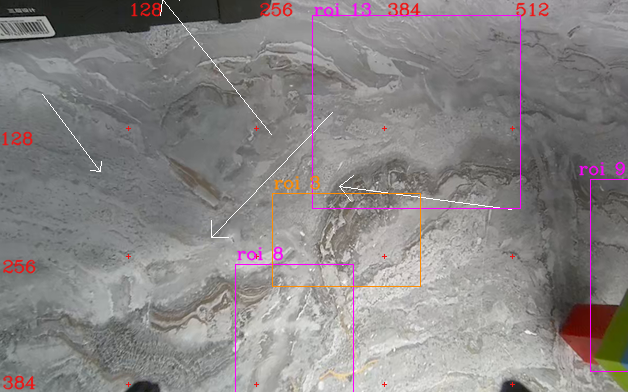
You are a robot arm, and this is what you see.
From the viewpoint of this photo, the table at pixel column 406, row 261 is 28 cm away.
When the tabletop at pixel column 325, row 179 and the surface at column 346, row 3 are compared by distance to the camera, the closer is the tabletop at pixel column 325, row 179.
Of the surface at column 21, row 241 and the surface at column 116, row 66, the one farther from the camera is the surface at column 116, row 66.
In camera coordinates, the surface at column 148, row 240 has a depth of 25 cm.
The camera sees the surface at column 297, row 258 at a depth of 26 cm.
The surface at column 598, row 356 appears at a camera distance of 24 cm.
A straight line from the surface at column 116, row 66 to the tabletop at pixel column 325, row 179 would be 17 cm long.
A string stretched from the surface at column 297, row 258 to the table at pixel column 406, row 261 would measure 9 cm.
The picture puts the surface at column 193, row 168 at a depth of 26 cm.
